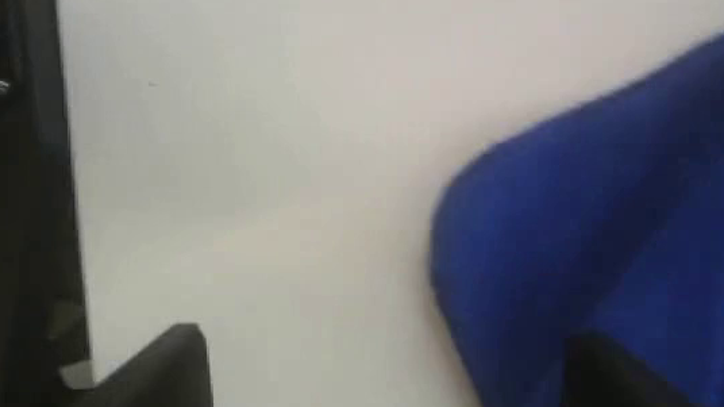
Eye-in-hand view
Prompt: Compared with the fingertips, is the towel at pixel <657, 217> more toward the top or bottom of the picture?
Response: top

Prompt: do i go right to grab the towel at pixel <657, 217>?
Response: yes

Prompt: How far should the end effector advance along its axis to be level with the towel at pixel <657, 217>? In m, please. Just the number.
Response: 0.066

